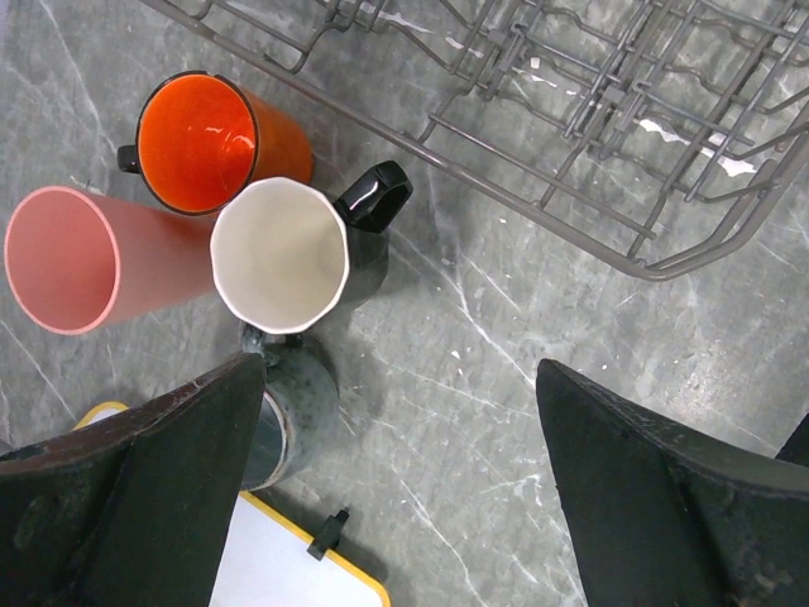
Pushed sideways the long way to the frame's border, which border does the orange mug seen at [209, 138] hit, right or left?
right
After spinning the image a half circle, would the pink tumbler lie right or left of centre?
right
